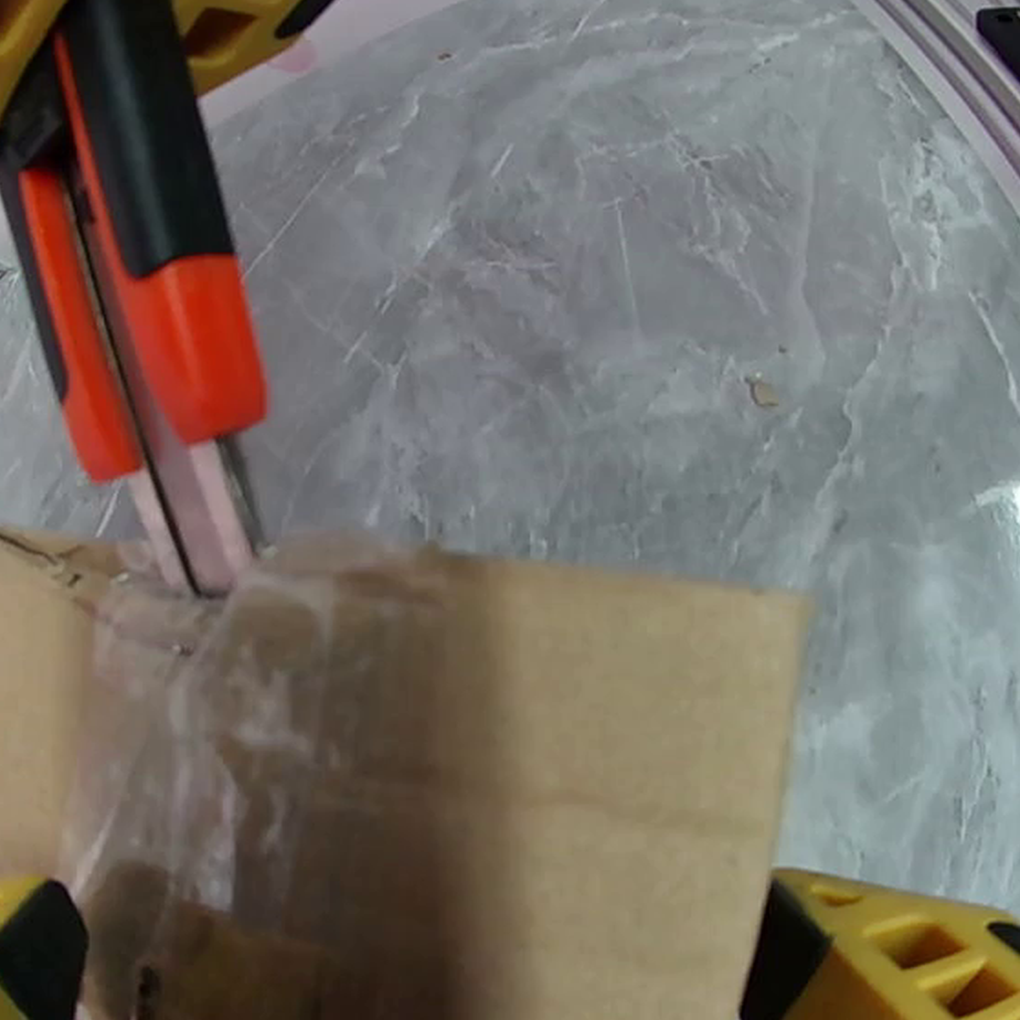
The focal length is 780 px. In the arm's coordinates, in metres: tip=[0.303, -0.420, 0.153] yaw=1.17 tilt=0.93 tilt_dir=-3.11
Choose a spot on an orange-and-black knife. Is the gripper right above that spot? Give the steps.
Orange-and-black knife: pixel (154, 287)
Going straight down, the gripper lands at: (429, 924)
Offset right in the picture ≈ -0.007 m
Offset up in the picture ≈ 0.067 m
Picture right, in the arm's axes = (cos(yaw), sin(yaw)) = (cos(1.17), sin(1.17)) = (0.390, 0.921)
Picture up, in the arm's axes = (-sin(yaw), cos(yaw)) = (-0.921, 0.390)
Move = offset right × picture right + offset up × picture up = -0.007 × (0.390, 0.921) + 0.067 × (-0.921, 0.390) = (-0.064, 0.020) m
Target = tip + move = (0.303, -0.420) + (-0.064, 0.020) = (0.239, -0.400) m
Distance to move = √((-0.064)² + 0.020²) = 0.067 m
Lined up (within 0.02 m)? 0.067 ≥ 0.02, so no
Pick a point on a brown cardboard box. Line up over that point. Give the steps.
Brown cardboard box: pixel (428, 777)
Going straight down, the gripper lands at: (429, 924)
Offset right in the picture ≈ 0.009 m
Offset up in the picture ≈ 0.019 m
Picture right, in the arm's axes = (cos(yaw), sin(yaw)) = (cos(1.17), sin(1.17)) = (0.390, 0.921)
Picture up, in the arm's axes = (-sin(yaw), cos(yaw)) = (-0.921, 0.390)
Move = offset right × picture right + offset up × picture up = 0.009 × (0.390, 0.921) + 0.019 × (-0.921, 0.390) = (-0.014, 0.016) m
Target = tip + move = (0.303, -0.420) + (-0.014, 0.016) = (0.289, -0.404) m
Distance to move = √((-0.014)² + 0.016²) = 0.021 m
Lined up to begin with (within 0.02 m)? 0.021 ≥ 0.02, so no
